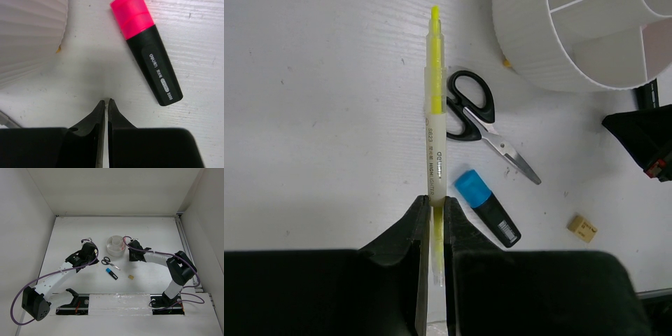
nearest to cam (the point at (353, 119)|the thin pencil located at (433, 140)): The thin pencil located at (433, 140)
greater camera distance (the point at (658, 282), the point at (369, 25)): The point at (658, 282)
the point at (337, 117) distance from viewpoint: 9.2 inches
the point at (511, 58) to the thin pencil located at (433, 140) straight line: 5.8 inches
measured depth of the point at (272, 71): 8.3 inches
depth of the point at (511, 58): 9.4 inches
